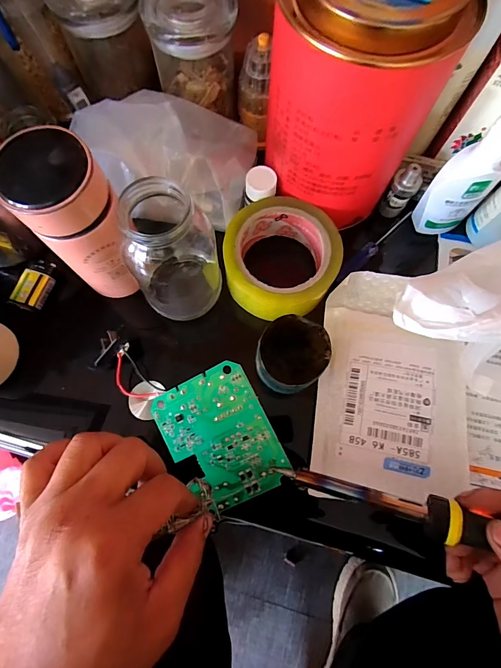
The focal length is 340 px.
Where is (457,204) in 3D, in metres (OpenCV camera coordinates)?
(0.189, -0.118, 0.315)

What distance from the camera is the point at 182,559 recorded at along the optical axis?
0.657 feet

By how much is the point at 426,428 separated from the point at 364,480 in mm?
67

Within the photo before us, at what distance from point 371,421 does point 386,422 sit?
1.2 centimetres

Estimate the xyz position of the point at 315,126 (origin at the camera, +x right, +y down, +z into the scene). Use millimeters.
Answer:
(47, -149, 248)

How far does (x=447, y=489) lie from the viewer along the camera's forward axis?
26.7 centimetres

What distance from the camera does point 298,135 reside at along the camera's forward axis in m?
0.26

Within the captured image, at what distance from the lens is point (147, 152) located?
299 mm

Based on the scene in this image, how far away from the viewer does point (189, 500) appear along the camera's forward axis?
0.692 feet

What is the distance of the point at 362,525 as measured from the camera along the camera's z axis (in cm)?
34.9

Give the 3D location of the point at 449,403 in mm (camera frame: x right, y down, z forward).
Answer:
(169, 59, 293)

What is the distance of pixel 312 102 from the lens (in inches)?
9.26

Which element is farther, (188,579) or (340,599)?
(340,599)

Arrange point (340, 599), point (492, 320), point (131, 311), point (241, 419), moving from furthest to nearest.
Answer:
point (340, 599)
point (131, 311)
point (241, 419)
point (492, 320)

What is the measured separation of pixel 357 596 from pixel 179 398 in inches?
20.71

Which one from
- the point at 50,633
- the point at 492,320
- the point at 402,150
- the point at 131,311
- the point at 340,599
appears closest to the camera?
the point at 50,633

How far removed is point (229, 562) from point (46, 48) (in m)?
0.75

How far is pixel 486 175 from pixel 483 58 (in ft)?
0.28

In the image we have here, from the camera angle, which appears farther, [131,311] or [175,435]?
[131,311]

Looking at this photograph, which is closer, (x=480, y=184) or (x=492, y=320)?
(x=492, y=320)

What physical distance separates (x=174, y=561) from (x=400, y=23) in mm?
341

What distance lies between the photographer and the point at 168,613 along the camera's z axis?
0.591 feet

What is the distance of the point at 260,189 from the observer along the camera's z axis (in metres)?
0.32
